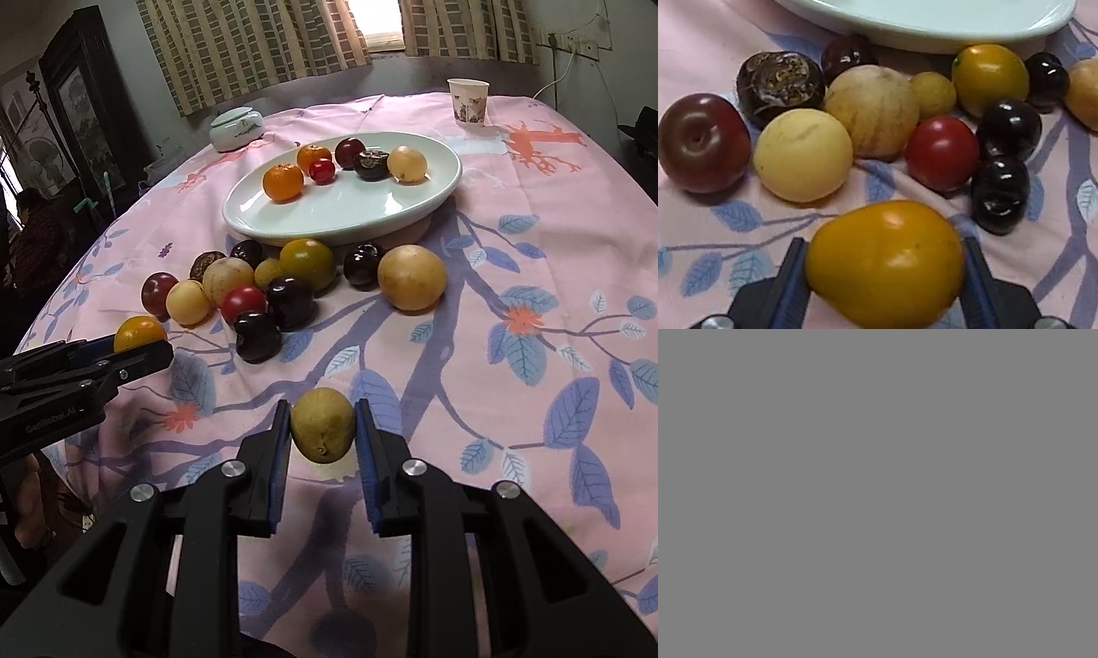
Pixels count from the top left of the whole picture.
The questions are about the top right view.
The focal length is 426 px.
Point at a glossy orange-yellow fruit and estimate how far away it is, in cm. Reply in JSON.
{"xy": [885, 265], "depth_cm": 9.7}
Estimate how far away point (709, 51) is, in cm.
22.3
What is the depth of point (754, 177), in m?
0.17
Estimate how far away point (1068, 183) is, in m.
0.20
